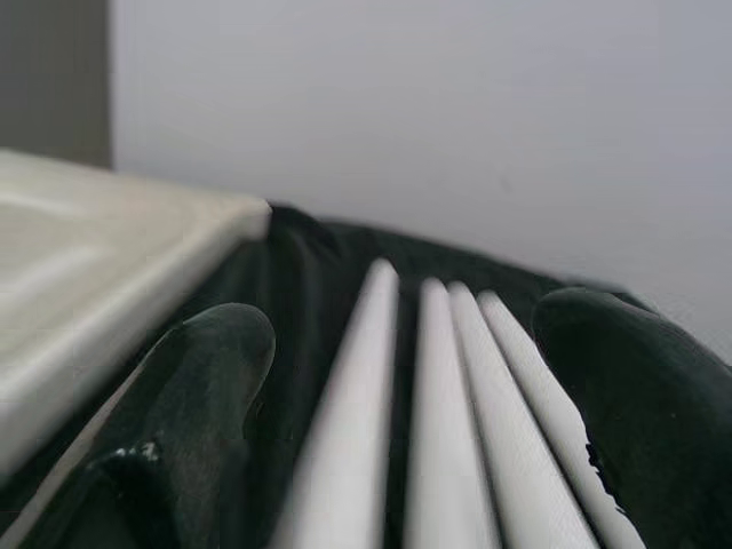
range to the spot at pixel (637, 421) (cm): 7
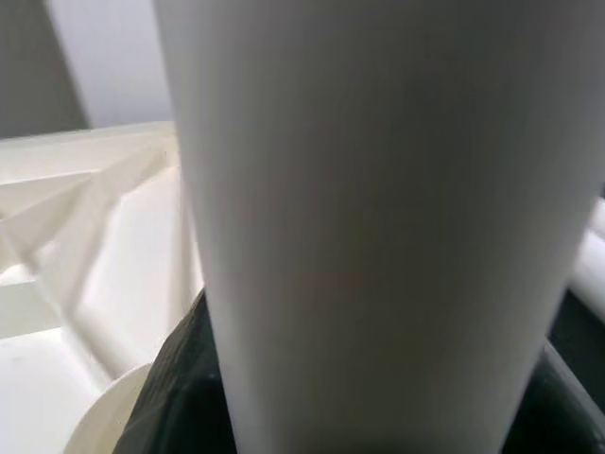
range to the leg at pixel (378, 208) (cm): 5
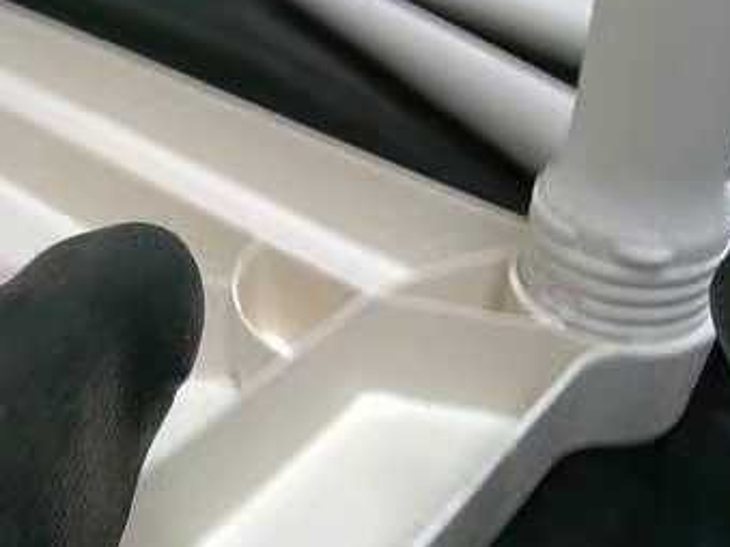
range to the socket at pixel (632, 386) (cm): 20
